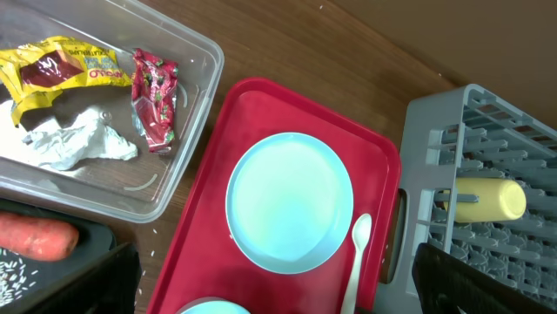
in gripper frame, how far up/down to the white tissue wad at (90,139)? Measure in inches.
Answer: 1.6 inches down
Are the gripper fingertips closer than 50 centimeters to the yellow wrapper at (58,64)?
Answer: Yes
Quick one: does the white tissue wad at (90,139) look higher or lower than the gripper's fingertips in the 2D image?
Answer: Higher
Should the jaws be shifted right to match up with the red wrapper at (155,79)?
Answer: No
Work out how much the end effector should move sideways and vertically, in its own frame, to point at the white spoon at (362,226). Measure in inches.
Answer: 4.9 inches right; 8.1 inches down
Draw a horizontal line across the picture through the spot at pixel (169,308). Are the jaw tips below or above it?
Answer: Above
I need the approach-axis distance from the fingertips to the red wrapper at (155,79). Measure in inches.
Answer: About 10.3 inches
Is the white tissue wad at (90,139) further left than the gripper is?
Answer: Yes
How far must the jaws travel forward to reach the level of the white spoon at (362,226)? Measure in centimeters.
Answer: About 26.3 centimeters
